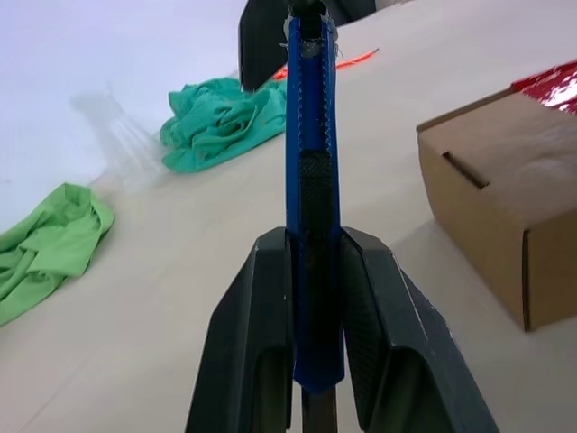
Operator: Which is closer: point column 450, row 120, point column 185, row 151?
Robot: I'd say point column 450, row 120.
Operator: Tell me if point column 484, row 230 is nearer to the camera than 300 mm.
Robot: Yes.
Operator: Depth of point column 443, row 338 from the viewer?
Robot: Depth: 61 mm.
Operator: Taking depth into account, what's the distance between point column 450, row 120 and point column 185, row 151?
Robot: Around 377 mm, point to point.
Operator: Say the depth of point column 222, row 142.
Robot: It's about 472 mm away.
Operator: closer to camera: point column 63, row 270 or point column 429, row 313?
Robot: Point column 429, row 313, it seems.
